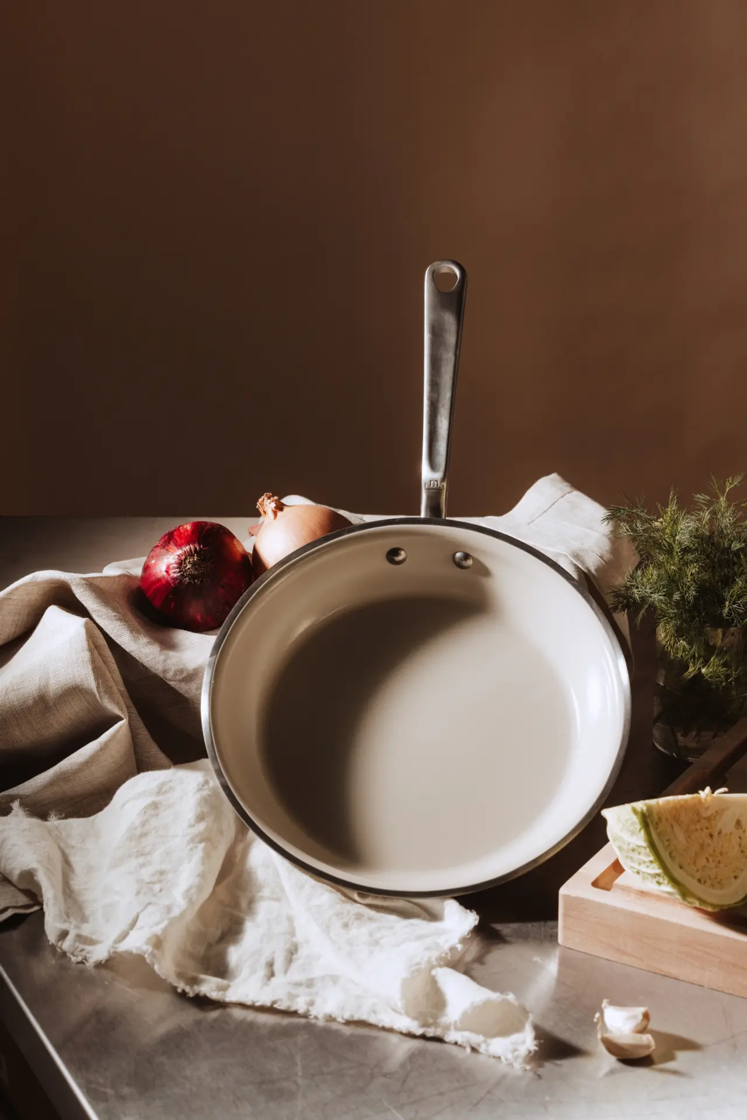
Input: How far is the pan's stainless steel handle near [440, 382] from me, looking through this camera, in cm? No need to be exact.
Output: 99
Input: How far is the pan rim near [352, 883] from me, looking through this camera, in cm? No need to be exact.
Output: 89
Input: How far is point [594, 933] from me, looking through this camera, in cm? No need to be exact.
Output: 89
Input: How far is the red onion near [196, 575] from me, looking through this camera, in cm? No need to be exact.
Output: 113
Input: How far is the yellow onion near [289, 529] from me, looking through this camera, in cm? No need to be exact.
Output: 116
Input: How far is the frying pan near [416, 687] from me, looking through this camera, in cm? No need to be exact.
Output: 99
